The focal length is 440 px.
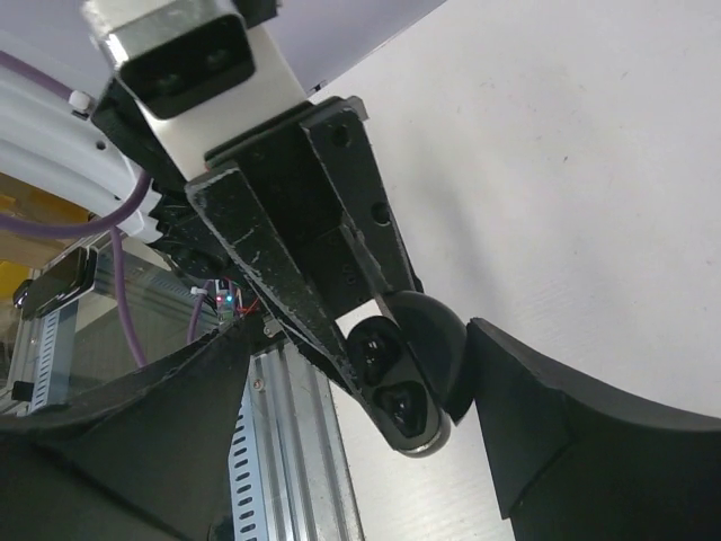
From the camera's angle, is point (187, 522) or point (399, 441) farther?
point (399, 441)

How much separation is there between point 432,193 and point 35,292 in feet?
2.32

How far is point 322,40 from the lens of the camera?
62.3 cm

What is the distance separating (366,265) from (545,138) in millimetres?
297

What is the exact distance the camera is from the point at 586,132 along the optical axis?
37.2 centimetres

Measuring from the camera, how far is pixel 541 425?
8.7 centimetres

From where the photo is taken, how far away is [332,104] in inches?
6.54

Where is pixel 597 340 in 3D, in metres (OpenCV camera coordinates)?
(0.167, 0.048, 0.308)

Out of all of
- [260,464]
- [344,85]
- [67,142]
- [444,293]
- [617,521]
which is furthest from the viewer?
[344,85]

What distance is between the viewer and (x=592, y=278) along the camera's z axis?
0.33 m

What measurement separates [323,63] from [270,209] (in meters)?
0.55

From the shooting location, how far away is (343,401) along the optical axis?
38.8 centimetres

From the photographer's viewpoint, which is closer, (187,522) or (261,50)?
(187,522)

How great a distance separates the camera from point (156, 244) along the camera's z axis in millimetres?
378

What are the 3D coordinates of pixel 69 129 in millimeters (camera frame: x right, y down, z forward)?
(-178, -88, 263)

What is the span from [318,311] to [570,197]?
27.9 centimetres

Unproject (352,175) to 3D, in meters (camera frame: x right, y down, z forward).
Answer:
(-0.004, -0.037, 0.167)

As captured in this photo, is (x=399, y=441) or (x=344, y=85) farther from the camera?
(x=344, y=85)

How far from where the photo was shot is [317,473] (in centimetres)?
37.6

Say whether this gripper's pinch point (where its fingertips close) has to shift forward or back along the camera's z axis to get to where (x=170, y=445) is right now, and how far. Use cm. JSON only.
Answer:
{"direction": "back", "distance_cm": 6.3}

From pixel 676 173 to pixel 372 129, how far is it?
30.2 cm

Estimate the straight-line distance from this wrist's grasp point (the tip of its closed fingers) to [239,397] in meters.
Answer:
0.04

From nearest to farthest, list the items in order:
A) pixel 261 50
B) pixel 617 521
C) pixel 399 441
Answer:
1. pixel 617 521
2. pixel 399 441
3. pixel 261 50

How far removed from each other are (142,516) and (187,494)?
0.065 feet

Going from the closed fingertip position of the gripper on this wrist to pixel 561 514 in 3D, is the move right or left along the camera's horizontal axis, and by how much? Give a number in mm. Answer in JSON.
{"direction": "right", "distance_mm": 38}

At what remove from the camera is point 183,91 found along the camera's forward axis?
150 millimetres

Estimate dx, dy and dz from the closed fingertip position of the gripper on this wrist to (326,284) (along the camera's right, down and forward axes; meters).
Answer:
(-0.016, -0.012, 0.059)
